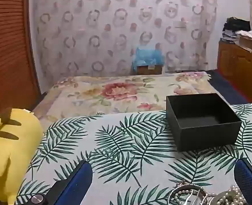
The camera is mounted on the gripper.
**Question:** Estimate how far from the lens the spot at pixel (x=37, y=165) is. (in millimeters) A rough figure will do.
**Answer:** about 315 mm

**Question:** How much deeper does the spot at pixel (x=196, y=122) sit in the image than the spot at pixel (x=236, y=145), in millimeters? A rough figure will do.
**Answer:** about 80 mm

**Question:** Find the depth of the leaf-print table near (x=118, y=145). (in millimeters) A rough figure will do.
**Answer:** about 350 mm

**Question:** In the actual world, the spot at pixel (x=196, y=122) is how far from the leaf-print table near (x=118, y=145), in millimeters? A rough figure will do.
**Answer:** about 185 mm

